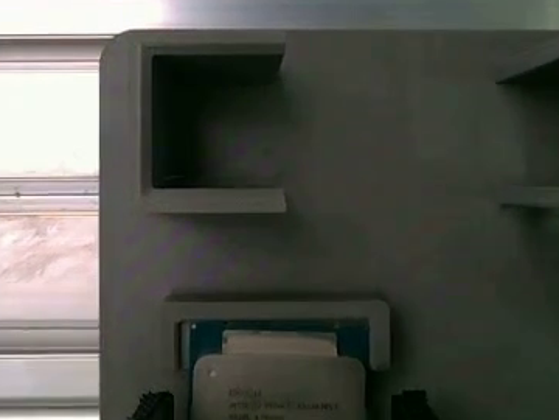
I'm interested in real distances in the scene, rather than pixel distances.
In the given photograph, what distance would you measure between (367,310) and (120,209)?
70mm

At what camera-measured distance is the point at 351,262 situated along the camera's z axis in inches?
6.67

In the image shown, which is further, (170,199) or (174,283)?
(174,283)

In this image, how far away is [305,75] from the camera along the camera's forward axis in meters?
0.17

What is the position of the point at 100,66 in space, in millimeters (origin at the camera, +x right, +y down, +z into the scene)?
(-49, -39, 164)

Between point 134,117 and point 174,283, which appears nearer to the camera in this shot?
point 134,117

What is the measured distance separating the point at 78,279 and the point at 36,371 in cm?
2.9

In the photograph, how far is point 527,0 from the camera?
0.17 metres

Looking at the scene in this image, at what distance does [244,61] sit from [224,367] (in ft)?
0.24

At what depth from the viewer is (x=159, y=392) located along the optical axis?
6.02 inches

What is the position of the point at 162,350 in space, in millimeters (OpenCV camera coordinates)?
(-29, 35, 155)

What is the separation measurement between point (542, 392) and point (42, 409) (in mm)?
139

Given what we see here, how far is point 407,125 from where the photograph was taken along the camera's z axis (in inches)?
6.62

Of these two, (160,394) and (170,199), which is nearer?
(170,199)

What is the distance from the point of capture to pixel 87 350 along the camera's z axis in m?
0.17

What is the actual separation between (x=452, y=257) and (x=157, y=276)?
8.0 centimetres

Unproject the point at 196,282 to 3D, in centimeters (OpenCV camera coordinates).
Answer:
(-2.3, 1.9, 16.7)

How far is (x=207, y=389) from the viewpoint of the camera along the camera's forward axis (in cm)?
15.3

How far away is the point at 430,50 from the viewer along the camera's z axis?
0.549ft

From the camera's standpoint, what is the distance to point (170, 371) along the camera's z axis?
0.15 m

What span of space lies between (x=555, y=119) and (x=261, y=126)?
0.08 meters
